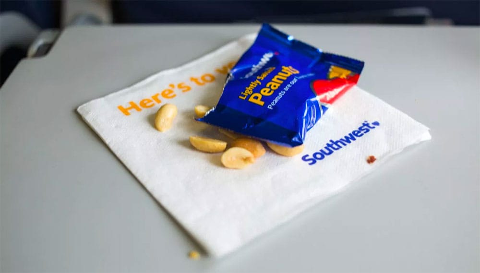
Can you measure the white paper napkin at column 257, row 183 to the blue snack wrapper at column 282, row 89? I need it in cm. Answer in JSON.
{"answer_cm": 6.1}
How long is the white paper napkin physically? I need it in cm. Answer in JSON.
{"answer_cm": 16.5}
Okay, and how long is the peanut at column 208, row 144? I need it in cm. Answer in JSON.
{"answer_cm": 1.8}
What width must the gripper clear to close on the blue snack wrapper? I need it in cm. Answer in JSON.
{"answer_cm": 6.5}
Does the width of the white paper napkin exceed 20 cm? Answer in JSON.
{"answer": false}
